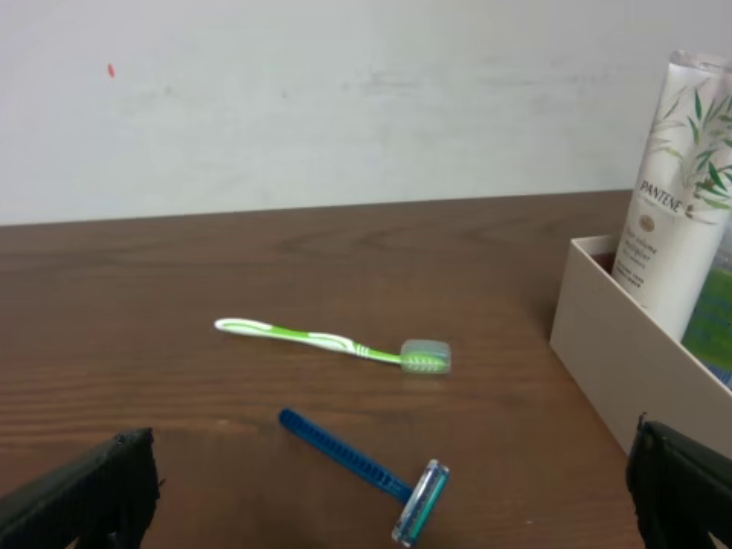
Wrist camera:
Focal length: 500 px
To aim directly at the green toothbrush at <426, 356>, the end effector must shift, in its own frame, down.
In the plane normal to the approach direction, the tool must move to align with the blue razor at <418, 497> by 19 mm right and 145 mm down.
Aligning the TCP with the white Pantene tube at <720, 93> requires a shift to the right.
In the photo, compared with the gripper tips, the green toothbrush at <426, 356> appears higher.
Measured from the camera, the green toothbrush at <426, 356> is 355 mm away.
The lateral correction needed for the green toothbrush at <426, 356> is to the right.
